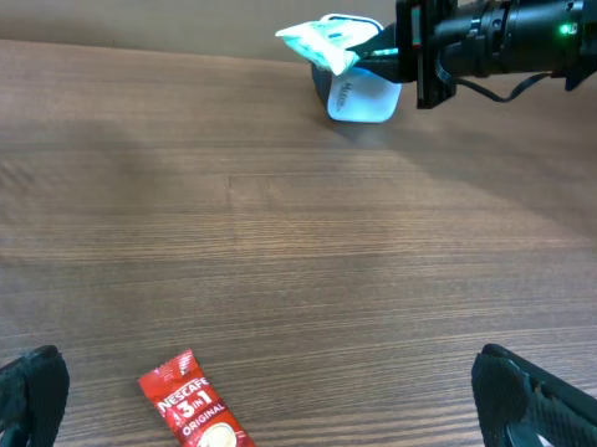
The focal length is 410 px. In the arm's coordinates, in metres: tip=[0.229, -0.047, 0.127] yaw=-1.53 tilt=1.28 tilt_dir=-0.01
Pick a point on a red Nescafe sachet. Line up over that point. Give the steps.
Red Nescafe sachet: at (187, 404)
Where the gripper would land: below the picture
Gap right in the picture ≈ -0.024 m
Gap up in the picture ≈ 0.044 m
Picture right, in the arm's axes = (cos(yaw), sin(yaw)) = (cos(-1.53), sin(-1.53)) = (0.041, -0.999)
Picture up, in the arm's axes = (-sin(yaw), cos(yaw)) = (0.999, 0.041)
Move = gap right * picture right + gap up * picture up = -0.024 * (0.041, -0.999) + 0.044 * (0.999, 0.041) = (0.043, 0.026) m
Target = tip + move = (0.229, -0.047) + (0.043, 0.026) = (0.272, -0.021) m
Length of the move = sqrt(0.043^2 + 0.026^2) = 0.050 m
Lined up before moving (within 0.02 m)? 0.050 >= 0.02, so no
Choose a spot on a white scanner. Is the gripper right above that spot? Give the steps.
White scanner: at (360, 96)
Where the gripper would land: below the picture
Gap right in the picture ≈ 0.118 m
Gap up in the picture ≈ 0.400 m
Picture right, in the arm's axes = (cos(yaw), sin(yaw)) = (cos(-1.53), sin(-1.53)) = (0.041, -0.999)
Picture up, in the arm's axes = (-sin(yaw), cos(yaw)) = (0.999, 0.041)
Move = gap right * picture right + gap up * picture up = 0.118 * (0.041, -0.999) + 0.400 * (0.999, 0.041) = (0.404, -0.101) m
Target = tip + move = (0.229, -0.047) + (0.404, -0.101) = (0.633, -0.148) m
Length of the move = sqrt(0.404^2 + (-0.101)^2) = 0.416 m
Lined up (within 0.02 m)? 0.416 >= 0.02, so no
